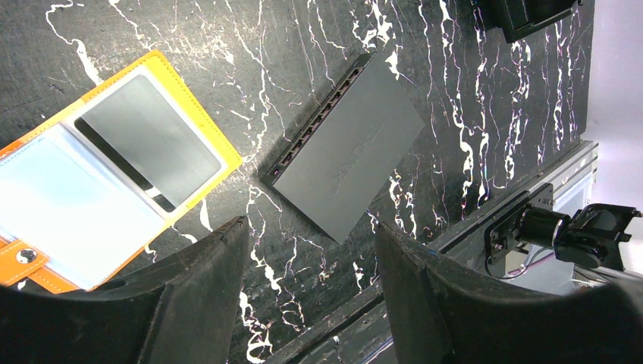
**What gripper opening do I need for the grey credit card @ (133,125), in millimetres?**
About 54 millimetres

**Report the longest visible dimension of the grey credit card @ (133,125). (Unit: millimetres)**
About 86 millimetres

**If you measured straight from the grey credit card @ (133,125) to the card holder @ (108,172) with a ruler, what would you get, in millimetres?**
About 36 millimetres

